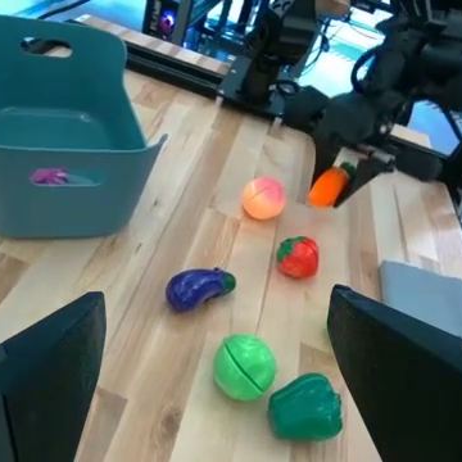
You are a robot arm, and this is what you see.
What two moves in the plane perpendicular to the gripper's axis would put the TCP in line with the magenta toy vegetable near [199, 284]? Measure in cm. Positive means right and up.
[1.0, -11.7]
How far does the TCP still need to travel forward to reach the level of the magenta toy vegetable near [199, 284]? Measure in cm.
24.8
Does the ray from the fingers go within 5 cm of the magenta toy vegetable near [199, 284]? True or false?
false
